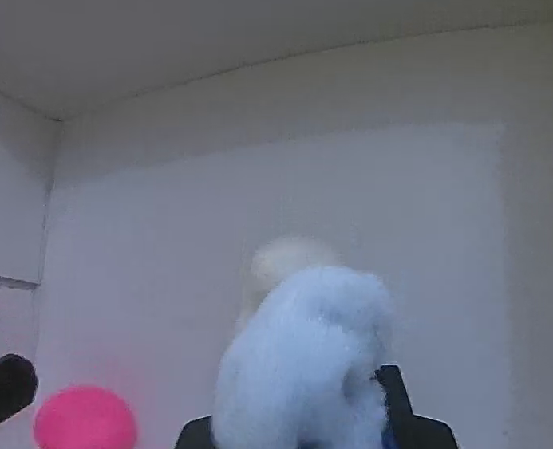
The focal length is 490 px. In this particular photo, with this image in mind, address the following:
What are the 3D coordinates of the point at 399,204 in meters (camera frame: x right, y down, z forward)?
(0.048, -0.008, 0.188)

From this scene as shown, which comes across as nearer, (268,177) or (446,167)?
(446,167)

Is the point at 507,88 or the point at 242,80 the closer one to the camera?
the point at 507,88

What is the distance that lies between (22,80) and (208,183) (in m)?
0.13

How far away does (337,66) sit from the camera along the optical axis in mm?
216

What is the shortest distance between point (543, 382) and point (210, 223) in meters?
0.16

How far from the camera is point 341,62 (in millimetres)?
216

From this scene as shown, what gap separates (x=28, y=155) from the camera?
0.27 m

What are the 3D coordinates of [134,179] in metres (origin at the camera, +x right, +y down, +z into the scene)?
(-0.076, -0.024, 0.253)

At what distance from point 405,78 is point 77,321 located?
0.21 metres

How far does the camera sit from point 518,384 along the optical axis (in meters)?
0.15

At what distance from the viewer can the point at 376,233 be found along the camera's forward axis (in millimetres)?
189

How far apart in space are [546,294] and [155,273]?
17.3 cm

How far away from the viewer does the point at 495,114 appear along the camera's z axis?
17.9 centimetres

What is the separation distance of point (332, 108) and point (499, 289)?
10.5 cm

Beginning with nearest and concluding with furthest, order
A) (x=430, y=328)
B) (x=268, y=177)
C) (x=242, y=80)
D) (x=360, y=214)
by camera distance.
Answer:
1. (x=430, y=328)
2. (x=360, y=214)
3. (x=268, y=177)
4. (x=242, y=80)

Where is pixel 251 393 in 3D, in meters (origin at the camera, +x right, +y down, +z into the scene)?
(-0.005, 0.029, 0.080)

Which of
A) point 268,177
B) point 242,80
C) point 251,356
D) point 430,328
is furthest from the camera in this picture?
point 242,80

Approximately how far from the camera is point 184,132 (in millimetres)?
245

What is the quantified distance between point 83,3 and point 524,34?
19.1 cm

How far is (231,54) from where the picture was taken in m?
0.23

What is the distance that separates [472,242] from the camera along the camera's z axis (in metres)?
0.17

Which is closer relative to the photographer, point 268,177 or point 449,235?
point 449,235
